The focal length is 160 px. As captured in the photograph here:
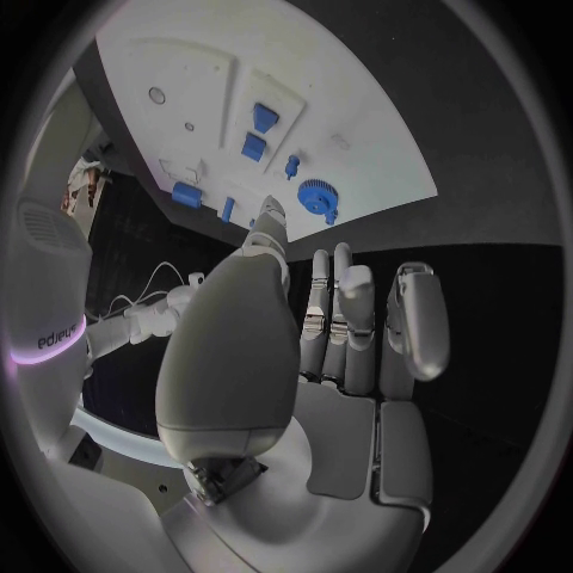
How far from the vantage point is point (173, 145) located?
162mm

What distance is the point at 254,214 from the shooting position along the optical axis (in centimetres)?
30.6

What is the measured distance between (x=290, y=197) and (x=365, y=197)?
0.379 feet

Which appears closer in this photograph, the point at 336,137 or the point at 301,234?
the point at 336,137

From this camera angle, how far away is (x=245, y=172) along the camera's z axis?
210 millimetres

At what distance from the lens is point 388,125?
0.09 metres

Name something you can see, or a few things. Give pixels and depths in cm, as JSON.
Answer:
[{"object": "gear", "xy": [315, 195], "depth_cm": 19.9}]

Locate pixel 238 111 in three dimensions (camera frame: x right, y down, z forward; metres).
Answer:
(-0.046, -0.130, 0.111)

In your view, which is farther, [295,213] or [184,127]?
[295,213]

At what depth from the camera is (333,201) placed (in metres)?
0.20

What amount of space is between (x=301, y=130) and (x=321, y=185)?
6.8cm

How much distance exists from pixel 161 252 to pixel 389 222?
1517mm

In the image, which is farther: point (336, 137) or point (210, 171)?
point (210, 171)

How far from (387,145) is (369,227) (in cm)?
14.9

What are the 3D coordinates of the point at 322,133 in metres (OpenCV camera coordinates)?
(0.033, -0.117, 0.125)

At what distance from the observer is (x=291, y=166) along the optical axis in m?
0.15

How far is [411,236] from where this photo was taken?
0.726ft

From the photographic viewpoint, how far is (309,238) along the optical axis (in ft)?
1.18
